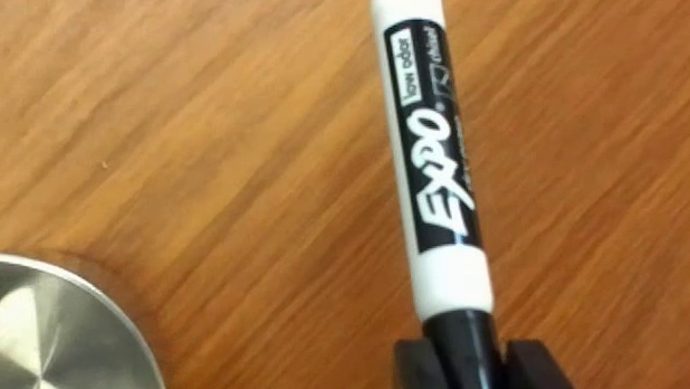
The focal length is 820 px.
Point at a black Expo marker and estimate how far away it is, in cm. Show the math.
Pixel: (446, 255)
Endpoints: (402, 218), (475, 206)
Apparent size = sqrt((475 - 402)**2 + (218 - 206)**2) = 74 px
Actual size ~ 1.7 cm
Depth = focal length * actual size / apparent size = 820 * 1.7 / 74 = 18.8 cm
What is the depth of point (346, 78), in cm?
30.0
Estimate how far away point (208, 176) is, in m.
0.296
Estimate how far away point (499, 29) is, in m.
0.308
